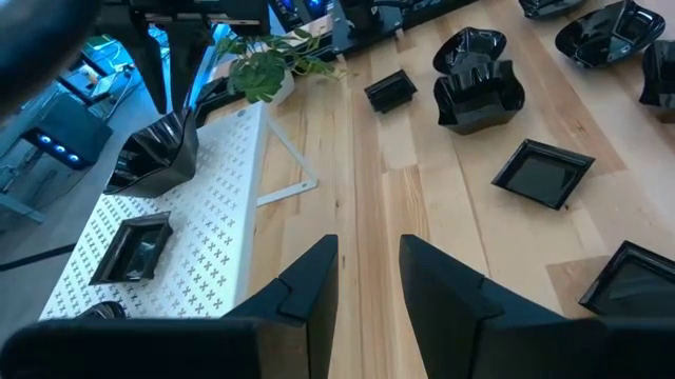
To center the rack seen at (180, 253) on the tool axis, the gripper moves 13.6 centimetres left and 8.1 centimetres down.
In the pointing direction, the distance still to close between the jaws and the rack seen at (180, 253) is 14.0 centimetres.
